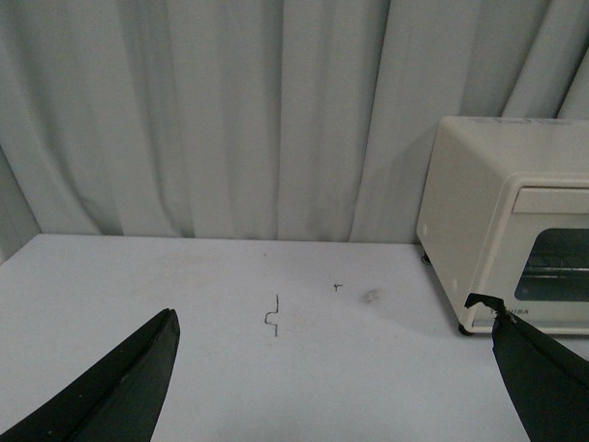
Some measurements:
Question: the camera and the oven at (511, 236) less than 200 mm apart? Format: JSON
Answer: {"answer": false}

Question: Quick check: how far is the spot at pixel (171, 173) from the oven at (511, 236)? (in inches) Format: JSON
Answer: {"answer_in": 16.7}

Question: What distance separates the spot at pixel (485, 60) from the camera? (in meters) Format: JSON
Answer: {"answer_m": 0.463}

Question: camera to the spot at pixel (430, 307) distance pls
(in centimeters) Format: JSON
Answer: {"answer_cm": 47.3}

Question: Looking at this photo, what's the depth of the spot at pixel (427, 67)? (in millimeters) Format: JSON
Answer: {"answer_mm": 453}

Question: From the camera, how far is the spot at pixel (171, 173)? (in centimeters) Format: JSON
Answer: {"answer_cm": 54.3}

